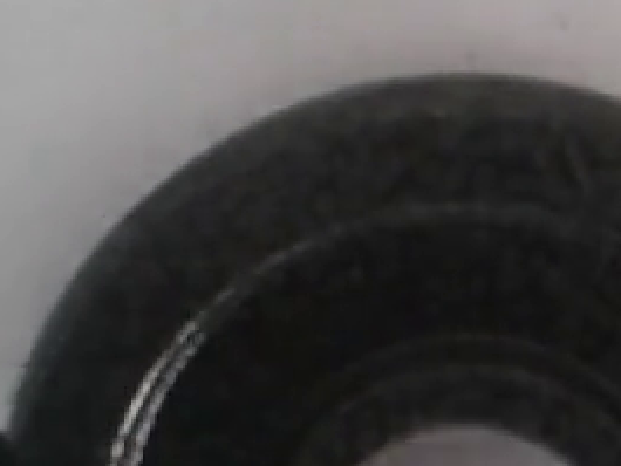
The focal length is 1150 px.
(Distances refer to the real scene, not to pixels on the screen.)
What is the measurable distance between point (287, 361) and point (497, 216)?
0.90 inches

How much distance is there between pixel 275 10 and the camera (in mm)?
125

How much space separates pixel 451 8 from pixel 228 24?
2.4 centimetres

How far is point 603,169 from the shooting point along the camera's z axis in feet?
0.325

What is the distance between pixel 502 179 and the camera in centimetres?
10.0

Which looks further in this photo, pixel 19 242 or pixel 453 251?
pixel 19 242

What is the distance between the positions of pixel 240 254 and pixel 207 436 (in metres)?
0.017

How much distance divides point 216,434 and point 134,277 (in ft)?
0.052

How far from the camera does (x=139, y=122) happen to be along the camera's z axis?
130 mm

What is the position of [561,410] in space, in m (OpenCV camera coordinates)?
(0.023, 0.016, 0.103)

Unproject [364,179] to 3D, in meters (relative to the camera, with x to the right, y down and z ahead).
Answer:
(0.005, -0.005, 0.101)

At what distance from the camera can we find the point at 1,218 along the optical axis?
0.134 m

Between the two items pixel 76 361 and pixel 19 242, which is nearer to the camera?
pixel 76 361

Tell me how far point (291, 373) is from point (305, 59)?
3.8cm

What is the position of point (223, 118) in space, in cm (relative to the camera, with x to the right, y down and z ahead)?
(-0.9, -1.3, 12.9)

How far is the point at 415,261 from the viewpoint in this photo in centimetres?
10.1

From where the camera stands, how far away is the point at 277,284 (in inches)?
4.06

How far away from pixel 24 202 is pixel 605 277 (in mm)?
66

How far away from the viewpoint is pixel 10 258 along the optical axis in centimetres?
13.5

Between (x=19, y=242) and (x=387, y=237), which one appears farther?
(x=19, y=242)

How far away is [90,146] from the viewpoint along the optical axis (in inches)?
5.15
